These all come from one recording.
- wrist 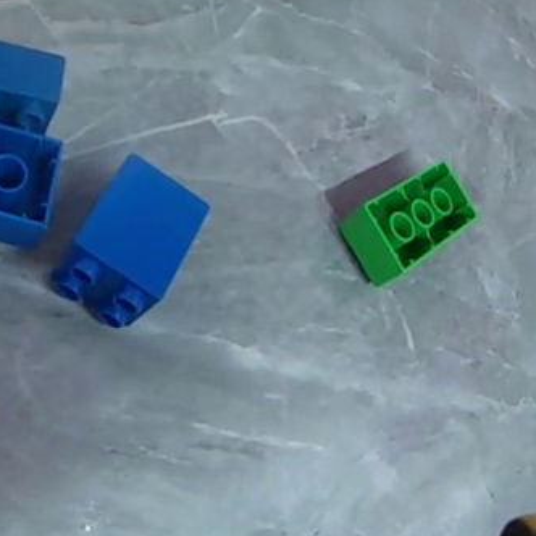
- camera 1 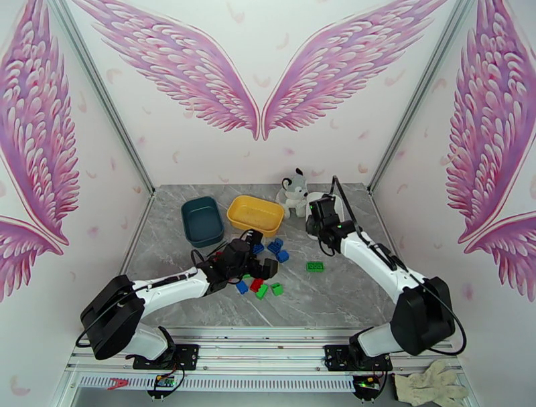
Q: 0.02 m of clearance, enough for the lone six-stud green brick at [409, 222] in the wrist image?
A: no
